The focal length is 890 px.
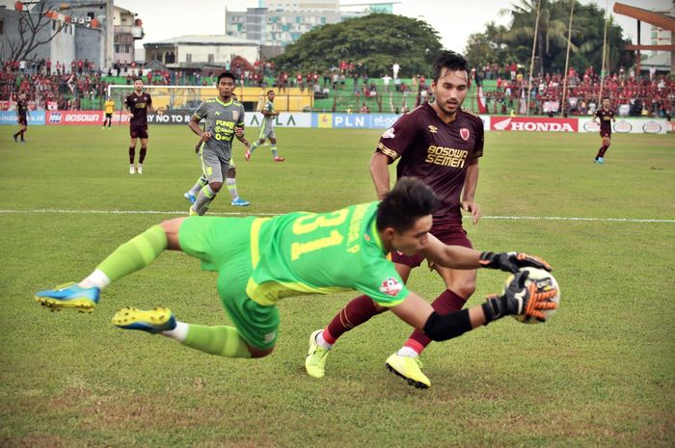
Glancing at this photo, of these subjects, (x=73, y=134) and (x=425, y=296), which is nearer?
(x=425, y=296)

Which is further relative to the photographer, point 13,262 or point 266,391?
point 13,262

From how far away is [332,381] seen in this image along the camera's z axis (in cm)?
643

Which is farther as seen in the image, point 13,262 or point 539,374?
point 13,262

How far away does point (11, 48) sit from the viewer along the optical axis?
41406 mm

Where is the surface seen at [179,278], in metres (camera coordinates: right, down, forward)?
(-1.81, 0.63, 10.23)

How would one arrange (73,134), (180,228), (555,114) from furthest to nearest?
(555,114)
(73,134)
(180,228)

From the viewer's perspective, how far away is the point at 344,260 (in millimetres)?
4840

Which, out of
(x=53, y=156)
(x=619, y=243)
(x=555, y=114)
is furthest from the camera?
(x=555, y=114)

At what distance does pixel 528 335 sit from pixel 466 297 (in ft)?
5.05

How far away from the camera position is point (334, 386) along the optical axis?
20.6 feet

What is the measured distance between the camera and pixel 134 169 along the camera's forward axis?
24641 millimetres

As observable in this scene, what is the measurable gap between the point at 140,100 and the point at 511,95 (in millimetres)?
44247

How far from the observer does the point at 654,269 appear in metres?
11.3

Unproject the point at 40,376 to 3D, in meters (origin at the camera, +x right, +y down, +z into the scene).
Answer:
(-2.11, 1.08, 6.34)

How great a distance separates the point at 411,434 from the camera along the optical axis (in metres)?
5.36

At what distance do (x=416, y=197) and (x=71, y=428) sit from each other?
8.24 ft

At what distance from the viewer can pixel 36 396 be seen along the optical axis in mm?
5898

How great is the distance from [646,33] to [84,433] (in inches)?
2782

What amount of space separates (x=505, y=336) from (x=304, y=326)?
1.81m

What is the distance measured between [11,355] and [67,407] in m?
1.36

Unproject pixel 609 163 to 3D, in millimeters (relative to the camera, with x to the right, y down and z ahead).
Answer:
(9373, -2090, 30641)

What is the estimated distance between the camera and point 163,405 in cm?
579
